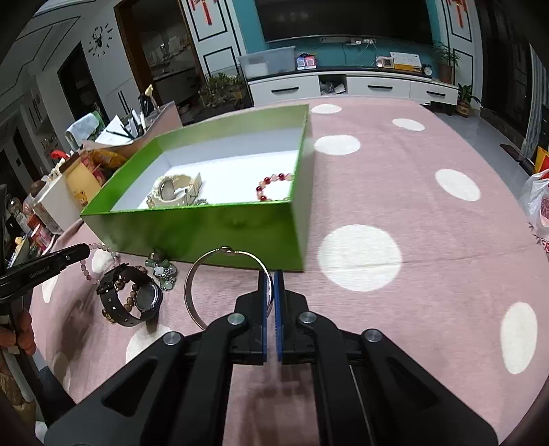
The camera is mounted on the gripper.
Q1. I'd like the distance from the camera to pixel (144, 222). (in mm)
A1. Pixel (144, 222) sits 158 millimeters from the camera.

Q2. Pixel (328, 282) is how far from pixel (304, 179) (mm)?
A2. Pixel (304, 179) and pixel (328, 282) sit about 83 millimeters from each other.

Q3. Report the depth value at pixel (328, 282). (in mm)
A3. Pixel (328, 282) sits 155 millimeters from the camera.

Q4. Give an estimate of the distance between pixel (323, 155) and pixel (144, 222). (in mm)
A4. Pixel (323, 155) and pixel (144, 222) sit about 241 millimeters from each other.

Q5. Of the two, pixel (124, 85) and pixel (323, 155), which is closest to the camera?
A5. When pixel (124, 85) and pixel (323, 155) are compared by distance to the camera, the closer is pixel (323, 155).

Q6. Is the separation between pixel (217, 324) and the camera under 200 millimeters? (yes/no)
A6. yes

